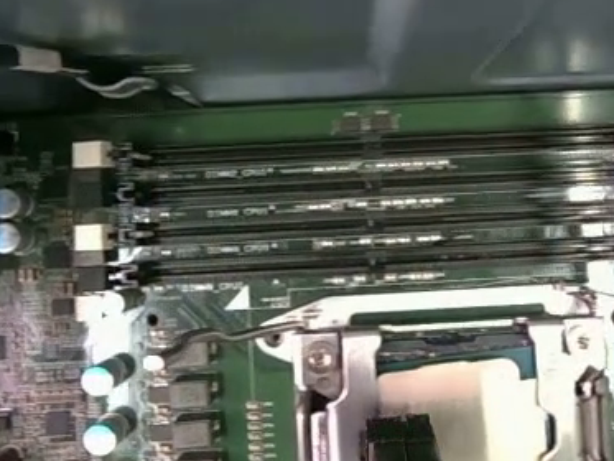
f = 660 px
how far away is the silver cpu cover at 330,386 from the camera in this shot
In millimeters, please. 175
Depth estimate for pixel 249,145, please. In millimeters, please. 176
In this picture, how far from the camera is pixel 362,60? In millimeters, please. 146
Guess how far pixel 517,101 is from the lens. In millimeters, please. 173
the camera and pixel 38,127 more than 360 mm apart? (yes/no) No.
